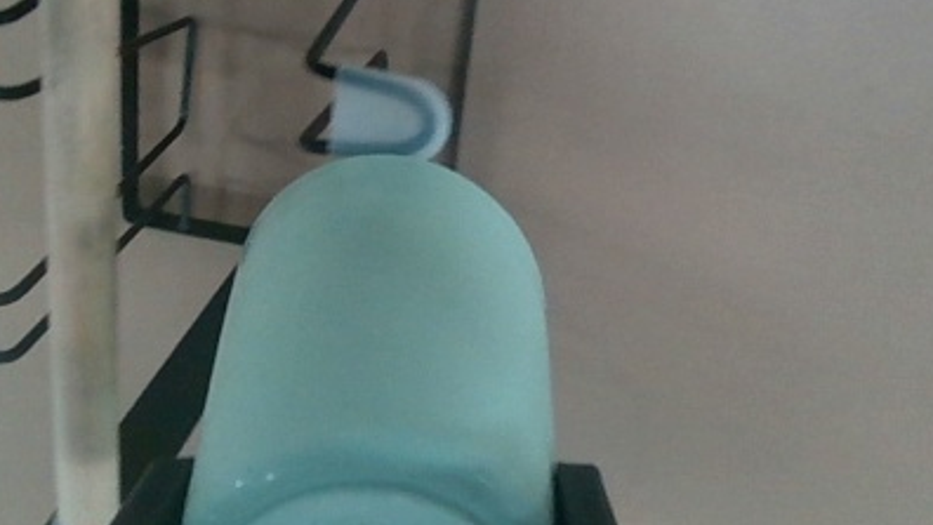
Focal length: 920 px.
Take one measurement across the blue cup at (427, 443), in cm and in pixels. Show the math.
Actual span ~ 5.5 cm
Endpoints: (201, 443), (552, 443)
Span in pixels = 552 - 201 = 351 px
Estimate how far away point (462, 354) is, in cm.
14.6
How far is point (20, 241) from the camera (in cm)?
39.5
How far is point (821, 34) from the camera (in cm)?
31.9
